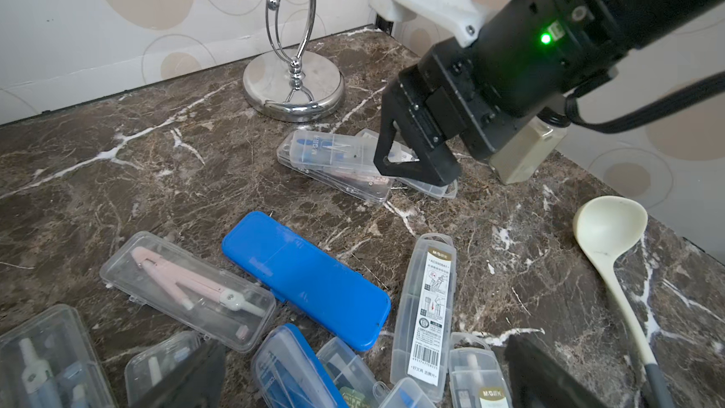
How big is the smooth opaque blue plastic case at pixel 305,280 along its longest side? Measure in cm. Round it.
16 cm.
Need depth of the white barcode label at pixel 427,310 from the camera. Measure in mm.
243 mm.
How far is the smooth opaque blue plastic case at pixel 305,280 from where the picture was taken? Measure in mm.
243 mm.
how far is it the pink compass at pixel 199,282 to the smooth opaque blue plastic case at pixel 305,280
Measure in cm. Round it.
9 cm.
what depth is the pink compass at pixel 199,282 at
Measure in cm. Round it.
23 cm.
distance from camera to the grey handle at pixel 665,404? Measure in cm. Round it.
23 cm.
